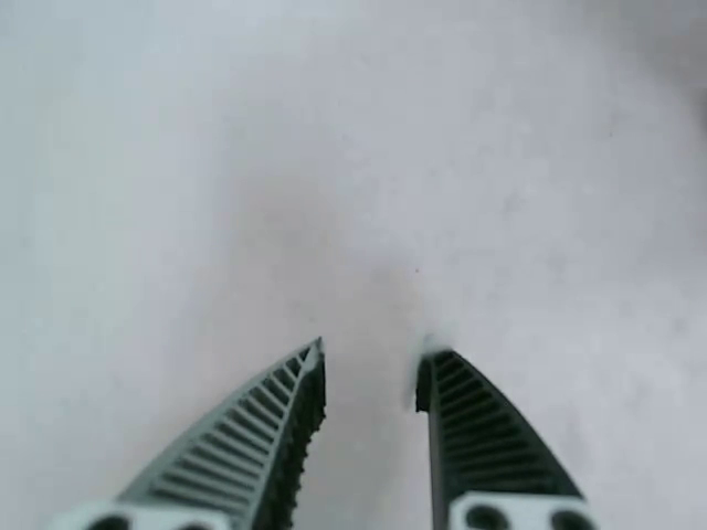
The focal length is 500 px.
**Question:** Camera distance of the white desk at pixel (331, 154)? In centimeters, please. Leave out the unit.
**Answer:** 18.1

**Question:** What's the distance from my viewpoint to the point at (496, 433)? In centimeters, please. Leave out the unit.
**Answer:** 9.3

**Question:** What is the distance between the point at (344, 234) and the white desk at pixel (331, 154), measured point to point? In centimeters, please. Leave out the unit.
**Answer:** 3.1

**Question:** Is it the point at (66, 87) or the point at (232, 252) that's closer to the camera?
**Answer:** point at (232, 252)

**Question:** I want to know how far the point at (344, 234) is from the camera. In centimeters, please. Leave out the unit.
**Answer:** 17.4

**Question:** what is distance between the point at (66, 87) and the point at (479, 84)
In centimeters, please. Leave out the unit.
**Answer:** 17.3

